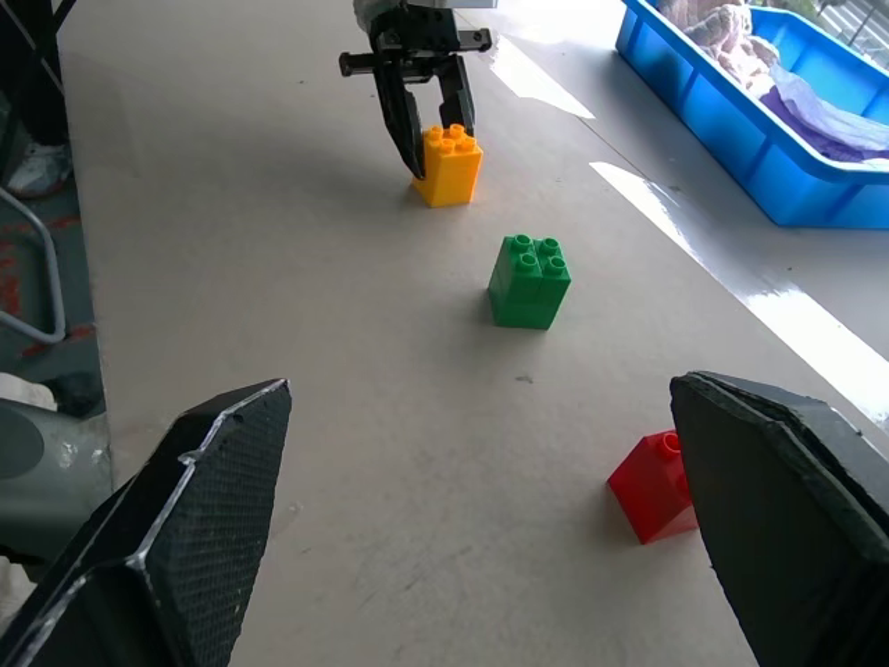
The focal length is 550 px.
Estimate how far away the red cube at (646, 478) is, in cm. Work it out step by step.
Real size ~ 3.9 cm
Edges: (637, 442), (662, 539)
Size in the image = sqrt((662 - 637)**2 + (539 - 442)**2) = 100 px
Depth = focal length * real size / size in the image = 550 * 3.9 / 100 = 21.4 cm
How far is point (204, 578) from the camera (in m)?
0.07
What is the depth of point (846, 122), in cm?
45.3
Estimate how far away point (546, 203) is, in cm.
38.6
